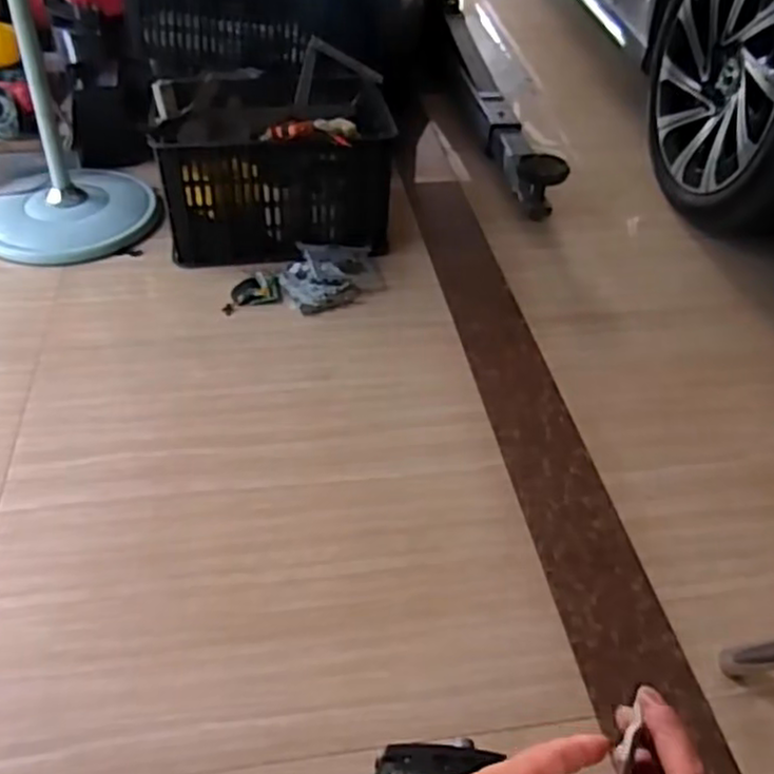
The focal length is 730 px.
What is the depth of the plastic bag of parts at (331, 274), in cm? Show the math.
Endpoints: (278, 280), (382, 280)
Physical size: about 22.6 cm
Apparent size = 382 - 278 = 104 px
Depth = focal length * physical size / apparent size = 730 * 22.6 / 104 = 158.6 cm
